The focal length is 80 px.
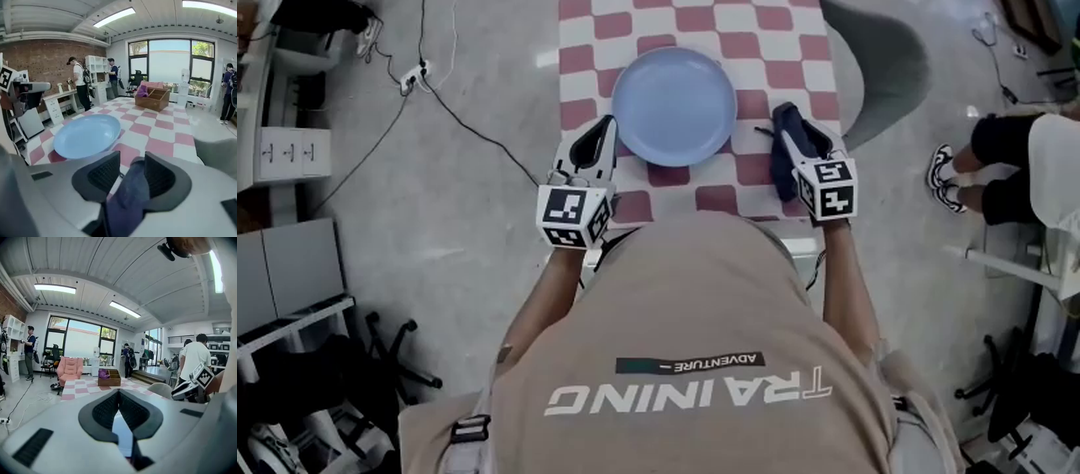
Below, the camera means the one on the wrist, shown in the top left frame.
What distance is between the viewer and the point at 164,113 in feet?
1.35

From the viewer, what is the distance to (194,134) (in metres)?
1.21

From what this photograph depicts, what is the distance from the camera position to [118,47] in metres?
2.96

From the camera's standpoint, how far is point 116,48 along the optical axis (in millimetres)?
3050

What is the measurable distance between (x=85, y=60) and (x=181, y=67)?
384.1 cm

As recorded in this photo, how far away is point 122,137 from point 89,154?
0.12m

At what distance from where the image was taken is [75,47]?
228.4 cm

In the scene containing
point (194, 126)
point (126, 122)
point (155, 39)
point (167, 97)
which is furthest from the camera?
point (155, 39)

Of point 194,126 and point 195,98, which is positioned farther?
point 195,98

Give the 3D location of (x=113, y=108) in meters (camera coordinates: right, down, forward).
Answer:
(-0.032, -0.067, 0.548)

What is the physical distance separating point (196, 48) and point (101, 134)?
3.97m

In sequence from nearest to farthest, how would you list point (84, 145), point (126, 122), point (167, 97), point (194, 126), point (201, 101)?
point (84, 145) < point (126, 122) < point (167, 97) < point (194, 126) < point (201, 101)

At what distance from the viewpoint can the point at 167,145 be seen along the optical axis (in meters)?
0.22

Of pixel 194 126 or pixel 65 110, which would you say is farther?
pixel 65 110

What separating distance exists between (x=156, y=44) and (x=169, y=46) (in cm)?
55.4

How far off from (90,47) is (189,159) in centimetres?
432.0

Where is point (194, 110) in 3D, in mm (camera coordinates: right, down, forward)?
(2572, -228, 2027)

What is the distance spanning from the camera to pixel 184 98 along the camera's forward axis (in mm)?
2156

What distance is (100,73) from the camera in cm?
345.4

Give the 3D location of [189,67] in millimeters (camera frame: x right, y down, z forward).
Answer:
(2594, -1905, 1930)

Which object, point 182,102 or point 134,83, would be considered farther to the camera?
point 134,83

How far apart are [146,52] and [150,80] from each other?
124.2cm

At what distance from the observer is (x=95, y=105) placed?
3243 mm
